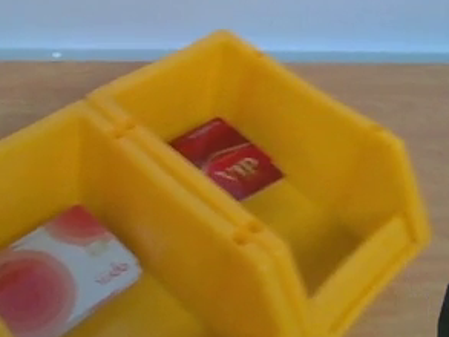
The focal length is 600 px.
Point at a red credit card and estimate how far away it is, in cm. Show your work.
Position in the image: (215, 147)
Opposite edges: (194, 129), (264, 187)
Size in pixels = sqrt((264 - 194)^2 + (187 - 129)^2) = 91 px
Physical size: about 6.2 cm
Depth = focal length * physical size / size in pixels = 600 * 6.2 / 91 = 40.9 cm
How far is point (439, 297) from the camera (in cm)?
35.2
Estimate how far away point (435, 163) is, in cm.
43.7
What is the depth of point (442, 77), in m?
0.517
